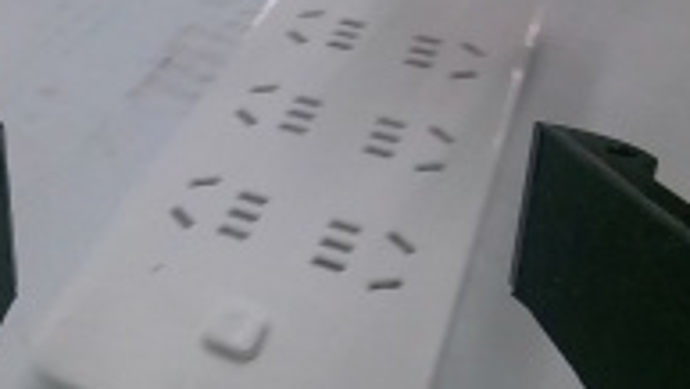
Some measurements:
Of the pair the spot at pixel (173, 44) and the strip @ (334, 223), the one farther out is the spot at pixel (173, 44).
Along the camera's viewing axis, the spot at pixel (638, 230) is 92 mm out.
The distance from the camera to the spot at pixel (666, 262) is 88 mm.
